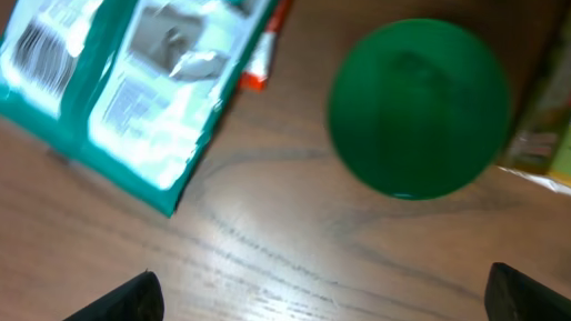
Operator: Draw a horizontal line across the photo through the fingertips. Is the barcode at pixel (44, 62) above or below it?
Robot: The barcode at pixel (44, 62) appears above the fingertips in the photo.
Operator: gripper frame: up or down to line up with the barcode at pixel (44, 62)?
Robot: In the tool frame, the vertical direction toward the barcode at pixel (44, 62) is up.
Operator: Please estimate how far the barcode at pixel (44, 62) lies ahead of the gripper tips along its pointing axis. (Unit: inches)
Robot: Measured along the approach axis, the fingertips are short of the barcode at pixel (44, 62) by 5.3 inches.
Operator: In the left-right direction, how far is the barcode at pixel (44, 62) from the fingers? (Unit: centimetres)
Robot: The left/right gap between the gripper fingers and the barcode at pixel (44, 62) measures 15.4 centimetres left.
